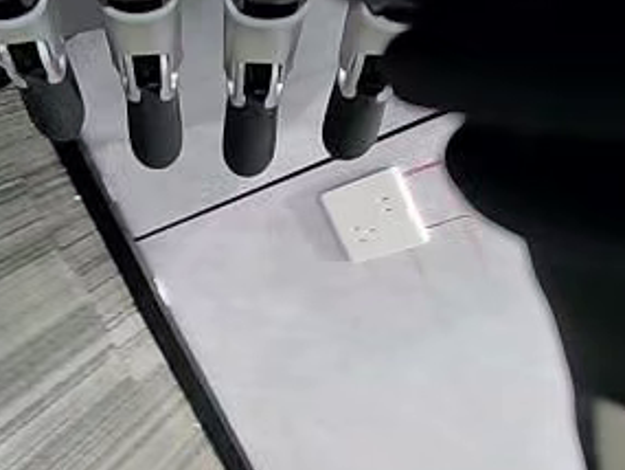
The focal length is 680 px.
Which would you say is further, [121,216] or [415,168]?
[121,216]

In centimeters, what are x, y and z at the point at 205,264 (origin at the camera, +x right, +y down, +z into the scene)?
(-14.1, 3.9, 88.5)

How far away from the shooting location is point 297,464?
0.94 metres

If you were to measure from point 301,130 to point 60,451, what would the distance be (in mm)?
449

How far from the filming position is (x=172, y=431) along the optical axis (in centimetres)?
87.6

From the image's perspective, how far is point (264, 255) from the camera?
32.86 inches

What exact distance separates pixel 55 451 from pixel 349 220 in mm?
418

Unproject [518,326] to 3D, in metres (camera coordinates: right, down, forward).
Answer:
(0.202, 0.092, 0.722)

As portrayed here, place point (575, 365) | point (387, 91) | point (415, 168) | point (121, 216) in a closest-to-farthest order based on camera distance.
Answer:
1. point (575, 365)
2. point (387, 91)
3. point (415, 168)
4. point (121, 216)

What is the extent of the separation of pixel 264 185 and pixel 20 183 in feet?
0.94

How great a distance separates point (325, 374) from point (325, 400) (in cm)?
4.1

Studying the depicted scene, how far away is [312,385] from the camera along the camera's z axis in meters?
0.88

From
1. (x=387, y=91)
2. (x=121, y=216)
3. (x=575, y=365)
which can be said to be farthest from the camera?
(x=121, y=216)

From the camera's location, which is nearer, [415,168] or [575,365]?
[575,365]

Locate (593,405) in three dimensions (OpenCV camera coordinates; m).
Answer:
(0.032, 0.020, 0.084)

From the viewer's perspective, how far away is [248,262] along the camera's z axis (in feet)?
2.79

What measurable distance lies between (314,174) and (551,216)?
697mm

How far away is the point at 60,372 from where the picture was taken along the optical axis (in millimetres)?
762

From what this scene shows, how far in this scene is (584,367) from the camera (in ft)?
0.27

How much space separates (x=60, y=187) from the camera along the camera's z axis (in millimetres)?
814

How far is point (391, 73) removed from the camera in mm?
75

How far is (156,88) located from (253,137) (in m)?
0.03
